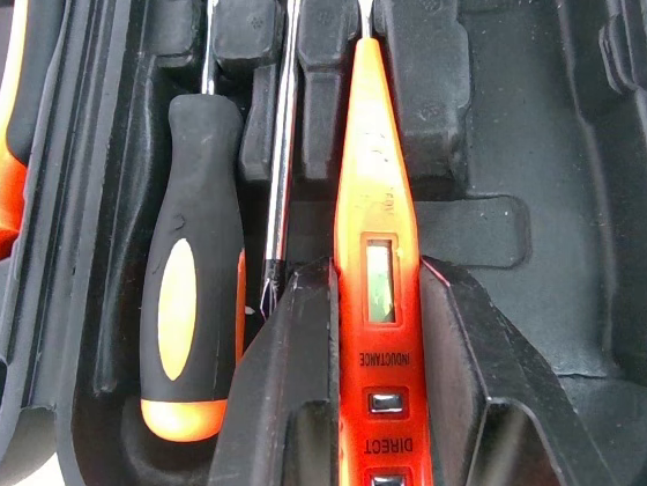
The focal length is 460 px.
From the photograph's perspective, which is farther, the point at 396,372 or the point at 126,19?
the point at 126,19

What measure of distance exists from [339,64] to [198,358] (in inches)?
3.11

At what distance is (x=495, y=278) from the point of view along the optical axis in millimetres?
115

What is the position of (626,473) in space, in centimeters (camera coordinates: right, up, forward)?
(7.1, -5.4, 10.3)

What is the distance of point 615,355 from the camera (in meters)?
0.11

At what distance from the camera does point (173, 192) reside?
114 mm

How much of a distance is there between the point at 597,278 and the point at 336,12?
9.5 cm

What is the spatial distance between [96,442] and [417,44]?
121mm

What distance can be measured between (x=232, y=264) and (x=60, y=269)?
0.135 ft

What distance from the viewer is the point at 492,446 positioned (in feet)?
0.20

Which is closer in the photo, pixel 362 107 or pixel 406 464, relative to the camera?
pixel 406 464

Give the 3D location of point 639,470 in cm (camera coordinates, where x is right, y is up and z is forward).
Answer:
(7.4, -5.4, 10.3)

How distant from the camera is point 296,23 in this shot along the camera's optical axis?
0.398 feet

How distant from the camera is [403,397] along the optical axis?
83 mm

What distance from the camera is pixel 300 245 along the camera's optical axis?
4.88 inches

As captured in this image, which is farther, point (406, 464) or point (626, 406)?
point (626, 406)

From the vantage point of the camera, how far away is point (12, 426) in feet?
0.34

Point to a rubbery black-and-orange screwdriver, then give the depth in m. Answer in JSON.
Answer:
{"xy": [192, 307], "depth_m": 0.105}
